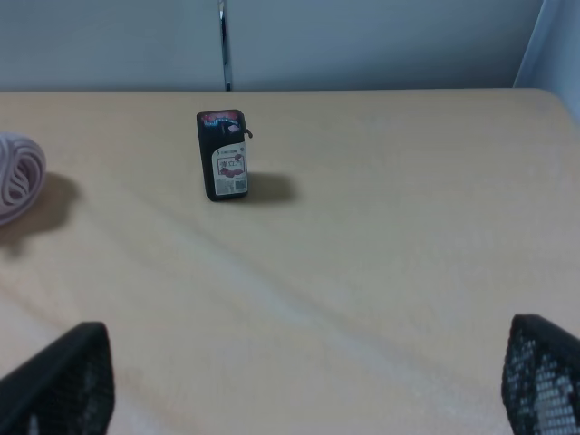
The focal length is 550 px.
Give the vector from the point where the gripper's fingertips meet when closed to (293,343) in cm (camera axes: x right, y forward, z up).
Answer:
(-0.2, 30.8, -6.7)

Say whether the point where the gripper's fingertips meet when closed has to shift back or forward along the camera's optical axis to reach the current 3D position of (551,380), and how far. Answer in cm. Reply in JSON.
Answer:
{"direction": "back", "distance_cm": 1.8}

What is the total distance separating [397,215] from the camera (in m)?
0.528

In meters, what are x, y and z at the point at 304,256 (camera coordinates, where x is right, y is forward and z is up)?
(0.011, 0.488, -0.034)

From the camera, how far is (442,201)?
0.543 m

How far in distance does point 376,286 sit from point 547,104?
358 millimetres

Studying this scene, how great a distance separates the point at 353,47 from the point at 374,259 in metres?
0.331

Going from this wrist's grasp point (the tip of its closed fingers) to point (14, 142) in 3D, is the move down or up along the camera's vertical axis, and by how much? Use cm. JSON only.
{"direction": "up", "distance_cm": 9.6}

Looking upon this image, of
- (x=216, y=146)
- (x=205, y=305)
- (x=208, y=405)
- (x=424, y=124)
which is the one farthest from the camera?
(x=424, y=124)

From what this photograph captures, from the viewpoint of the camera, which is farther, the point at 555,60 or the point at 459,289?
the point at 555,60

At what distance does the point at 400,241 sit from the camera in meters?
0.505

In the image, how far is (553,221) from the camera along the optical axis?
0.530m

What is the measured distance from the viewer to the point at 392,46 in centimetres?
70.7

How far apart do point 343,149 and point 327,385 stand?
0.898ft

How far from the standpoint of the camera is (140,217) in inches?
20.19

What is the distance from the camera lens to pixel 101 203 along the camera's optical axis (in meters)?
0.524

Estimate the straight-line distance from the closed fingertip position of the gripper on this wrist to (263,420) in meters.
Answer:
0.289

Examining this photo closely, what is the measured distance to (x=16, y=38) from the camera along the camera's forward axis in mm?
666

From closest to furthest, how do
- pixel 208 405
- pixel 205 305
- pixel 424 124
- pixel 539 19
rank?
pixel 208 405, pixel 205 305, pixel 424 124, pixel 539 19

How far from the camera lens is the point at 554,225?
1.726 feet

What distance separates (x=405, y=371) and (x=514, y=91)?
0.420 m

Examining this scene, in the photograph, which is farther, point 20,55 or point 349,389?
point 20,55

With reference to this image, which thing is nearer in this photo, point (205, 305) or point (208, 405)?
point (208, 405)

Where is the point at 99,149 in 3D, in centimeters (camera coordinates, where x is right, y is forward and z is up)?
(-20.1, 57.8, 7.1)

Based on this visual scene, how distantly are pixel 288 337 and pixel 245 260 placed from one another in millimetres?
85

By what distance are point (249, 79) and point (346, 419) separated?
0.473m

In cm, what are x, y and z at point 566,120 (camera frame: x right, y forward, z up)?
(31.7, 64.3, 11.4)
